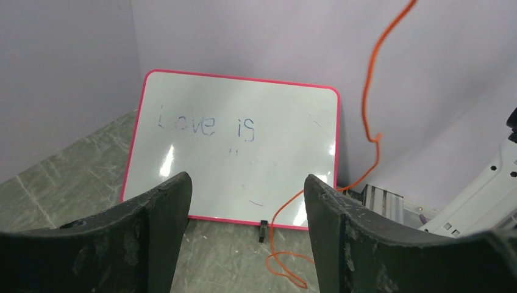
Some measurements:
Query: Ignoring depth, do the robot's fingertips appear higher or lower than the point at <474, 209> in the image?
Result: higher
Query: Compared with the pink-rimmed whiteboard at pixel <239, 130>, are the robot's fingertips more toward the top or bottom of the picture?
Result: bottom
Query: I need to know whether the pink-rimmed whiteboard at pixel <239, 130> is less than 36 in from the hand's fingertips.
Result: yes
